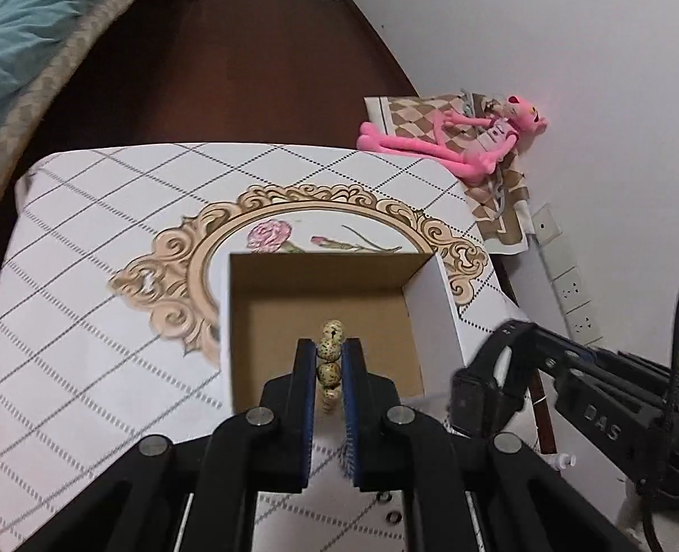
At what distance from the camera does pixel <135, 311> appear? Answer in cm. 27.0 centimetres
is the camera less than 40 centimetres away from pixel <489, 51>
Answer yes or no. no
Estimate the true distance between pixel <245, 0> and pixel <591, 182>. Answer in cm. 205.7 centimetres
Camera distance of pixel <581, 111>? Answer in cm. 57.7 centimetres
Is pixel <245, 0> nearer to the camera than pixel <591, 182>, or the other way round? pixel <591, 182>
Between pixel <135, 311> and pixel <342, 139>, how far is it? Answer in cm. 100.2 centimetres
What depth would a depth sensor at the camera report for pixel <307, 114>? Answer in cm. 113.2 centimetres
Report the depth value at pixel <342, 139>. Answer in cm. 111.8 centimetres
